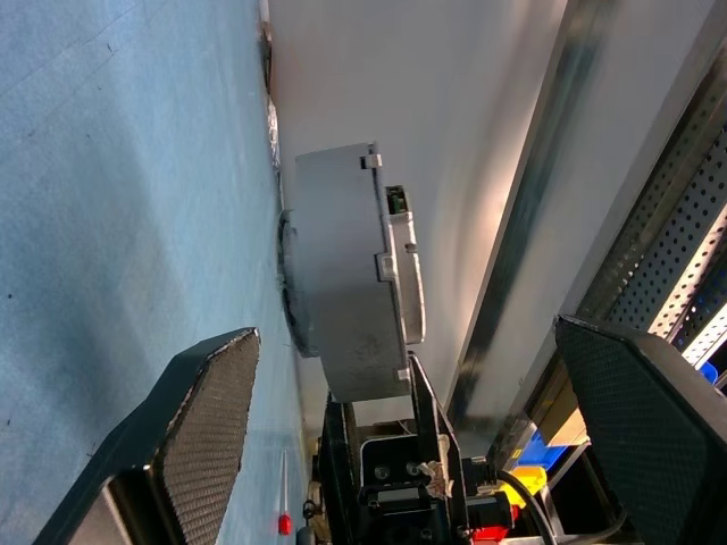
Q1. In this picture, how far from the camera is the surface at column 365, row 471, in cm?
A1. 18.6 centimetres

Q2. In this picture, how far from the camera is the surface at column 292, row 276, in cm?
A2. 11.0 centimetres

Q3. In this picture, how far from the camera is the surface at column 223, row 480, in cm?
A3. 8.4 centimetres

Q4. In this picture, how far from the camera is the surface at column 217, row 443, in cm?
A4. 8.1 centimetres

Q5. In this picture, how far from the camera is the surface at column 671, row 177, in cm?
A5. 67.4 centimetres

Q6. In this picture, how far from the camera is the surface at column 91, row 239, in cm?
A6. 16.7 centimetres

